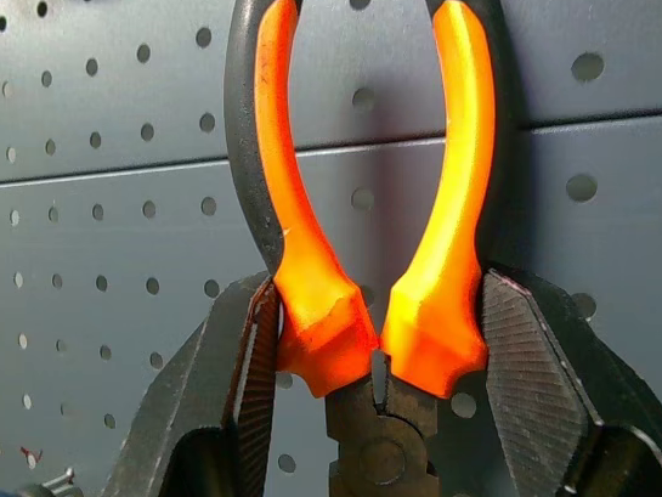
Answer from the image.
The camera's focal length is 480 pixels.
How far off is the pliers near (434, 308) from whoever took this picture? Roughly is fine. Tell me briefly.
The depth of the pliers near (434, 308) is 8 cm.

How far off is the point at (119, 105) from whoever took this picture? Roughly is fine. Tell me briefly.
The depth of the point at (119, 105) is 16 cm.

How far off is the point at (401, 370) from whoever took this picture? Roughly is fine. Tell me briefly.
The depth of the point at (401, 370) is 9 cm.

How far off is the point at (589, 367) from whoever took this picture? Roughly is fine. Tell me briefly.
The depth of the point at (589, 367) is 6 cm.

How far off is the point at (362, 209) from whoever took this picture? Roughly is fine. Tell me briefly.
The depth of the point at (362, 209) is 12 cm.

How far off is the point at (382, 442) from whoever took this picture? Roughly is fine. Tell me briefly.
The depth of the point at (382, 442) is 9 cm.

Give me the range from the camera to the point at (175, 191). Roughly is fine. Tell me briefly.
The point at (175, 191) is at a depth of 15 cm.

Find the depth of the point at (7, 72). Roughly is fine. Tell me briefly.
From the viewpoint of this photo, the point at (7, 72) is 19 cm away.

